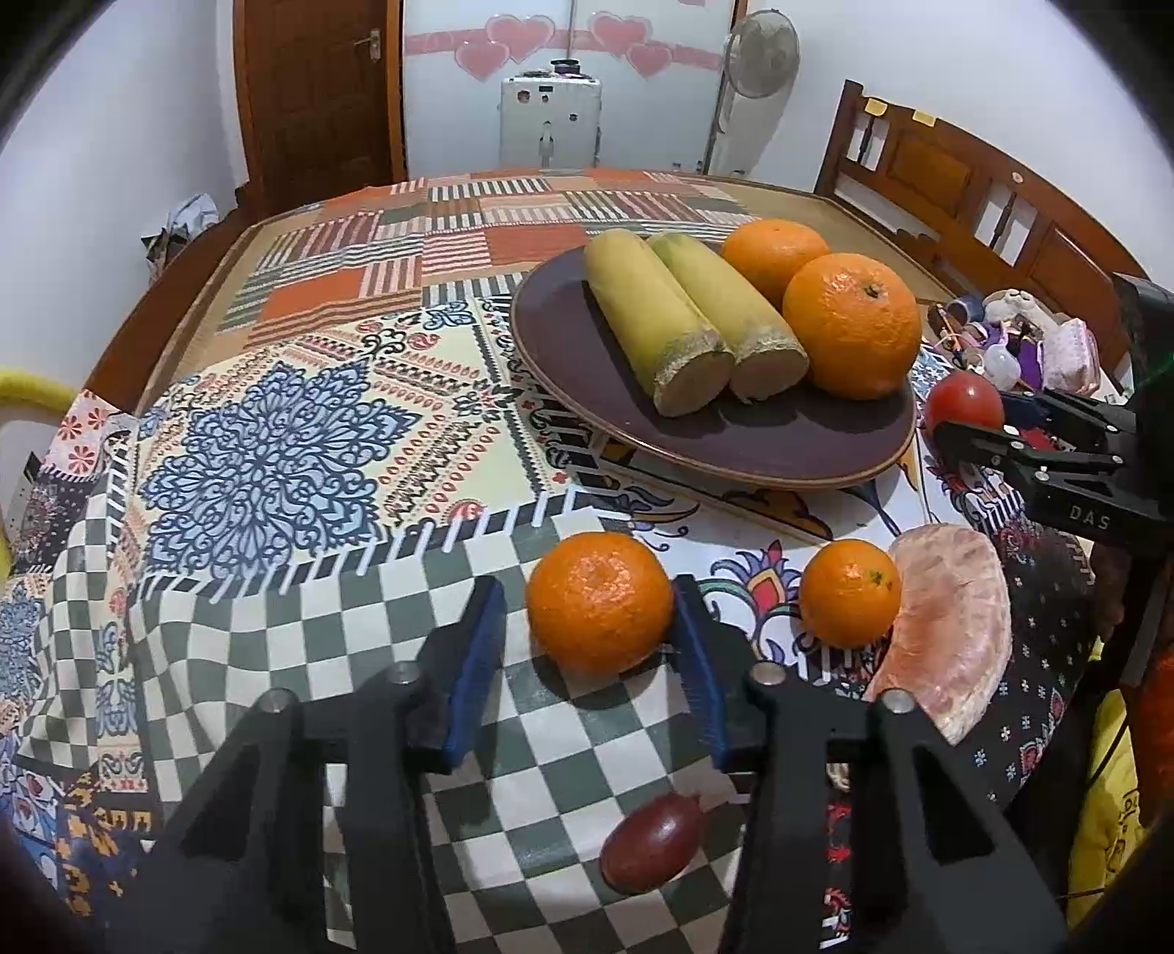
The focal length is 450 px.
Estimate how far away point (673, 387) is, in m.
0.15
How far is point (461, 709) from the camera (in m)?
0.07
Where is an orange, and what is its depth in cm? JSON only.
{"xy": [596, 594], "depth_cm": 10.0}
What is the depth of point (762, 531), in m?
0.15
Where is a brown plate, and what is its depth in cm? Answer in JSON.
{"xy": [805, 439], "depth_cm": 16.6}
